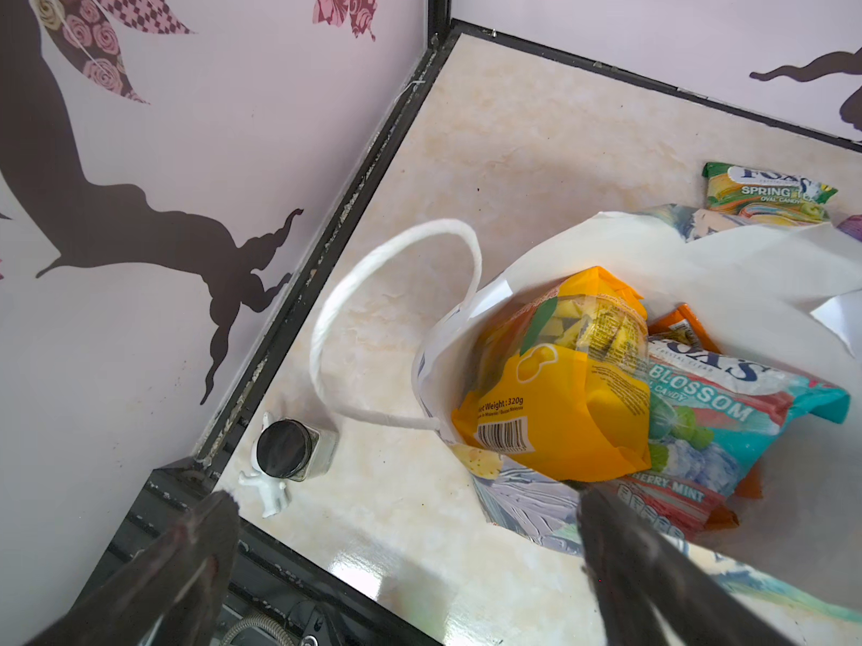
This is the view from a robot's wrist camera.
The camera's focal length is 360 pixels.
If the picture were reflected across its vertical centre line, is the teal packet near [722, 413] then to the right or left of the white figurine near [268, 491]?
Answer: left
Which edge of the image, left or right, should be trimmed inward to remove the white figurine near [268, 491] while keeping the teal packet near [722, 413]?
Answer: left
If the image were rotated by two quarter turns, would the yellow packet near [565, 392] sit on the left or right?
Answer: left
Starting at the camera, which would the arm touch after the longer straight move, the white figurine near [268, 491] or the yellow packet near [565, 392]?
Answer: the white figurine
